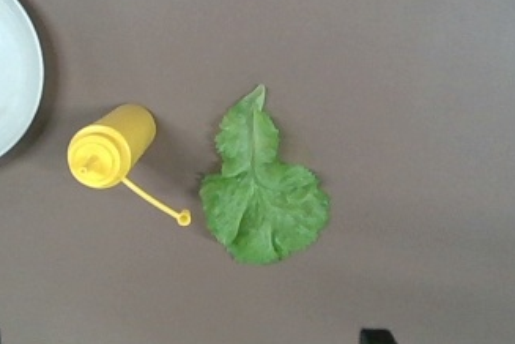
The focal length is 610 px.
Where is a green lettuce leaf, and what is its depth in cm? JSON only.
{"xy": [265, 205], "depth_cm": 57.9}
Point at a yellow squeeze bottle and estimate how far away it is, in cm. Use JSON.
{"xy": [104, 150], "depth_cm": 43.4}
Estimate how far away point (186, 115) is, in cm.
58.3
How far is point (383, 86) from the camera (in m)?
0.572
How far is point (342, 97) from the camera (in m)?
0.575
